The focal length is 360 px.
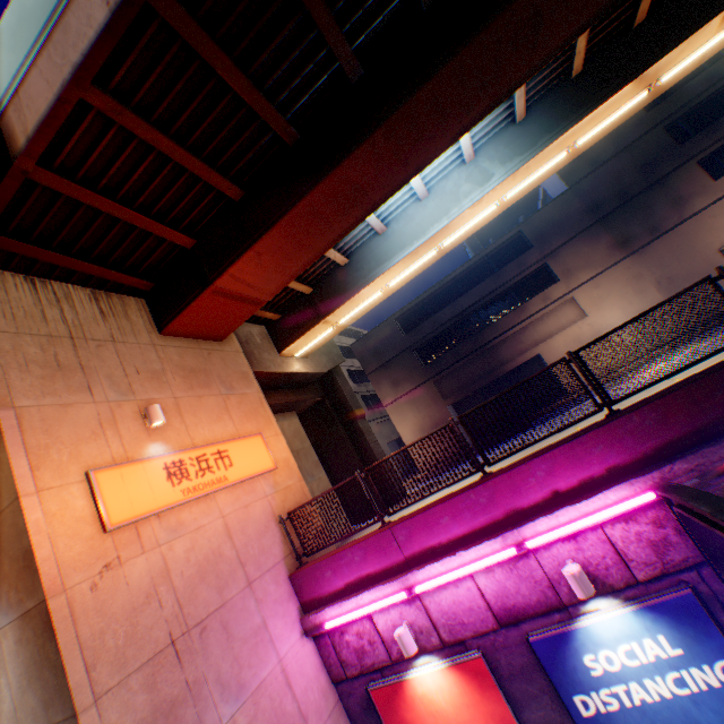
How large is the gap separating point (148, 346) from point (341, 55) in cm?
753

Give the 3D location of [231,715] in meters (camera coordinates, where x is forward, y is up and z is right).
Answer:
(6.00, -5.86, -2.17)

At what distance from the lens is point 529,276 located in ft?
86.8

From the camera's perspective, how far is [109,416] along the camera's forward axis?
23.4ft

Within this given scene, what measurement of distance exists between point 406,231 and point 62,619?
12.4 meters

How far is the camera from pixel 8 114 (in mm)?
6105

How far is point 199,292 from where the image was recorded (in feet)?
29.2

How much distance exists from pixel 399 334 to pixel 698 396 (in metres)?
23.9

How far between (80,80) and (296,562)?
10117 millimetres

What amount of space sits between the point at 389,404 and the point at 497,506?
22.7 metres

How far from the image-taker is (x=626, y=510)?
5715mm

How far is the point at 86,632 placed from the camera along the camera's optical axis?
5.14m

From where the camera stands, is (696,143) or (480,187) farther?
(696,143)

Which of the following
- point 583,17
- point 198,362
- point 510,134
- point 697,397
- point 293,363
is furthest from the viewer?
point 293,363

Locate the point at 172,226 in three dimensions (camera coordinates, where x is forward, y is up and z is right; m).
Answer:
(8.57, 3.20, -4.49)

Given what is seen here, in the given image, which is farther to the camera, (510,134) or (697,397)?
(510,134)

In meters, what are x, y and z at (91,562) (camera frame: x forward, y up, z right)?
(5.62, -3.12, -4.21)

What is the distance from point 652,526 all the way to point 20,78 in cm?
1249

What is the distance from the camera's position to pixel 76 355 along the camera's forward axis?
23.9 feet

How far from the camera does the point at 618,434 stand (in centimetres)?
596

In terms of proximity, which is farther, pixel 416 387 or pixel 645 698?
pixel 416 387

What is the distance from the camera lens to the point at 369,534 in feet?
25.8

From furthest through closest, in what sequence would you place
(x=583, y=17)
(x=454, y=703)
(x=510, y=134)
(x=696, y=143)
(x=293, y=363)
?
1. (x=696, y=143)
2. (x=293, y=363)
3. (x=510, y=134)
4. (x=583, y=17)
5. (x=454, y=703)
